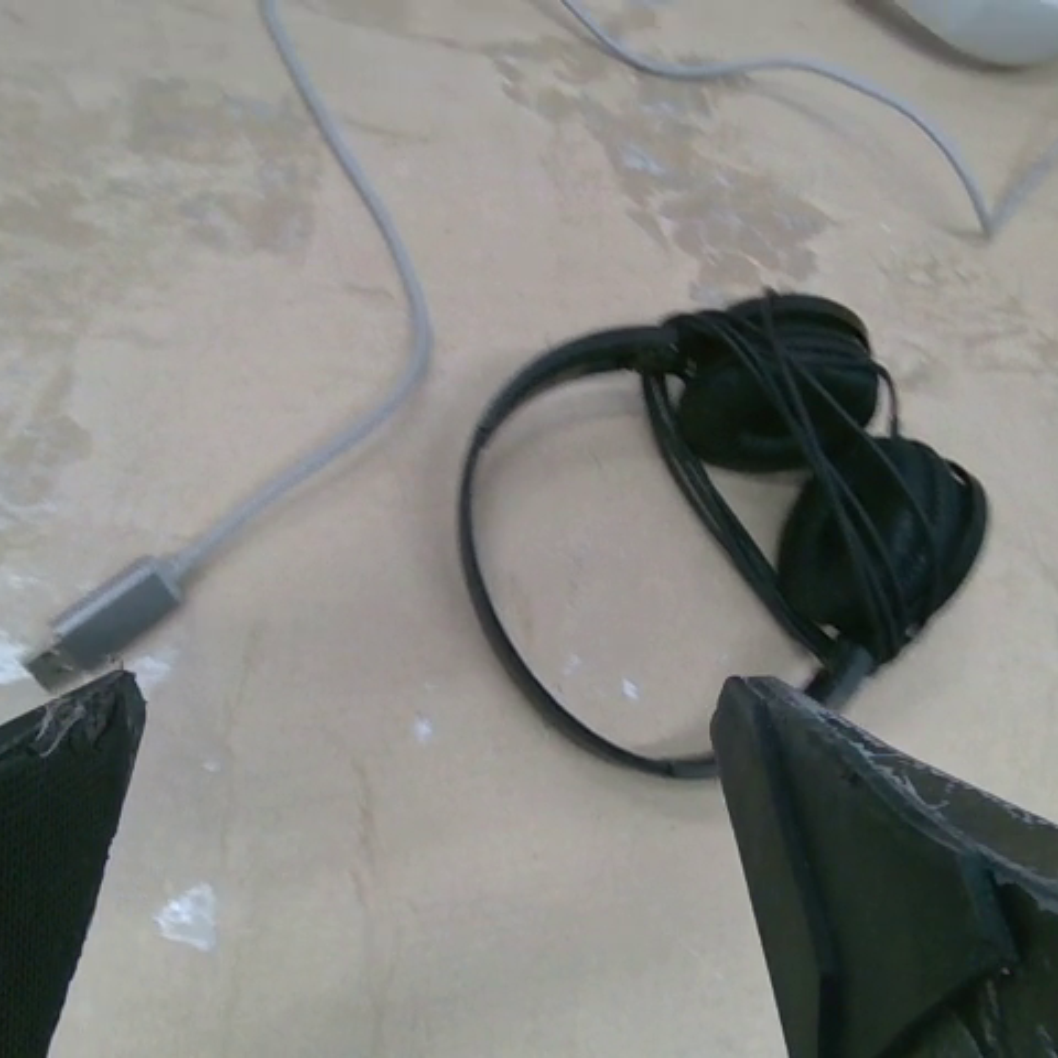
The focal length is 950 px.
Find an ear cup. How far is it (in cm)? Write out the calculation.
Location: (922, 545)
Edge pixels: (815, 621), (942, 460)
Span in pixels = sqrt((942 - 815)^2 + (621 - 460)^2) = 205 px
Real span ≈ 6.5 cm
Distance from the camera = focal length * real span / span in pixels = 950 * 6.5 / 205 = 30.1 cm
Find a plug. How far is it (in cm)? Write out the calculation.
Location: (137, 596)
Edge pixels: (36, 677), (176, 566)
Span in pixels = sqrt((176 - 36)^2 + (677 - 566)^2) = 179 px
Real span ≈ 5.0 cm
Distance from the camera = focal length * real span / span in pixels = 950 * 5.0 / 179 = 26.5 cm
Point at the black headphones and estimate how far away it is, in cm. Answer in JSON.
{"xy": [774, 406], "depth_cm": 30.9}
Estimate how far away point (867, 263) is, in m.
0.423
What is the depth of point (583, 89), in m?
0.420
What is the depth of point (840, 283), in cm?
41.4
